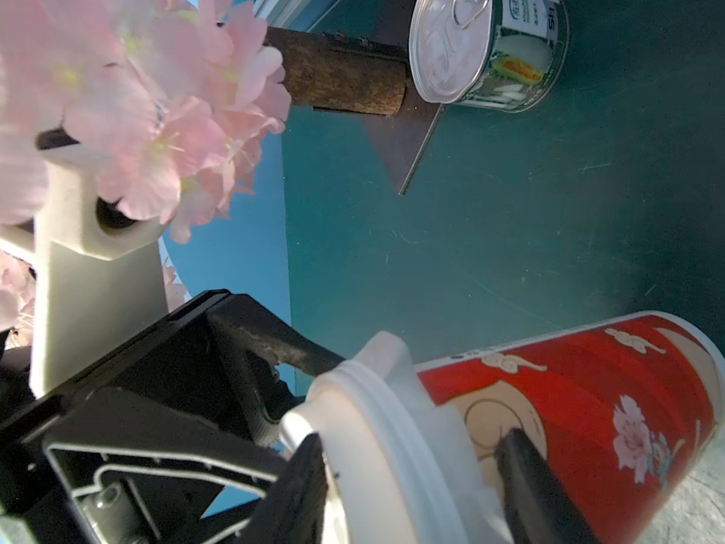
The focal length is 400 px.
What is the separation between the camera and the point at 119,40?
0.393 ft

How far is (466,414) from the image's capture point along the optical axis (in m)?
0.110

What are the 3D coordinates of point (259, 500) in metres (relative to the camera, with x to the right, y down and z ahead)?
(-0.033, 0.070, 0.144)

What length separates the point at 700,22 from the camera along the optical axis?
6.16 inches

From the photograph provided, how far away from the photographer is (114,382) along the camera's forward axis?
159mm

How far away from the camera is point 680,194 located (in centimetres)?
17.3

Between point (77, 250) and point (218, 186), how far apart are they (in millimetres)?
48

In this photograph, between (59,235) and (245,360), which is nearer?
(59,235)

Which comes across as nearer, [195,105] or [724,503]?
[195,105]

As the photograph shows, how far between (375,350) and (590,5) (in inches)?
8.45

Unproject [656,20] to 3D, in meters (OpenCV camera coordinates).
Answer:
(0.142, -0.113, 0.172)

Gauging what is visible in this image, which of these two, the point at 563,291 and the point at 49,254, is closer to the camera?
the point at 49,254

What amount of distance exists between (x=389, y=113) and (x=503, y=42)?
18.6cm

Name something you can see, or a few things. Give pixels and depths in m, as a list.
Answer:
- small can [489, 28]: 0.192 m

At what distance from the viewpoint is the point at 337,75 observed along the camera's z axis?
1.079 feet

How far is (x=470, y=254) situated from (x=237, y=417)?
0.195 meters

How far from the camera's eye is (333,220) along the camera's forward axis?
0.534 metres

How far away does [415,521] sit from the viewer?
89 millimetres
